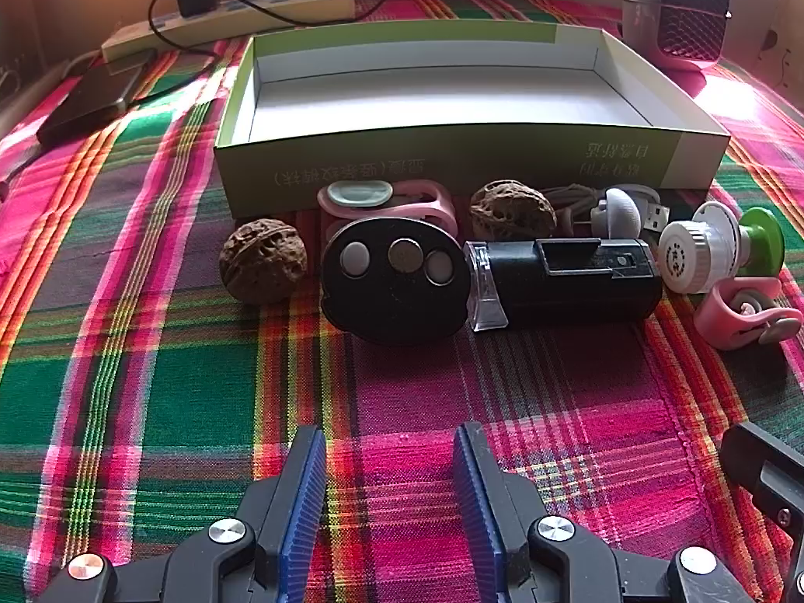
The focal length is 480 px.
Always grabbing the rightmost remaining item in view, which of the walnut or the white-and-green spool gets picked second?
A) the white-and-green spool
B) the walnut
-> B
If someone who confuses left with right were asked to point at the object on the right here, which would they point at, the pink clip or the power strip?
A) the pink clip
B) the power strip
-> B
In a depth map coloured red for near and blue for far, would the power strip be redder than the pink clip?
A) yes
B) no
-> B
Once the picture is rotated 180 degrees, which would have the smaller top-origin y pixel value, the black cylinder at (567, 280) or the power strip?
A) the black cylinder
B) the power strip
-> A
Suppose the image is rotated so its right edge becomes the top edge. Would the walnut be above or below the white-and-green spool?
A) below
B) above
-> A
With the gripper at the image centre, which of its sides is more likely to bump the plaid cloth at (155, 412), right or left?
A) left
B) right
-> A
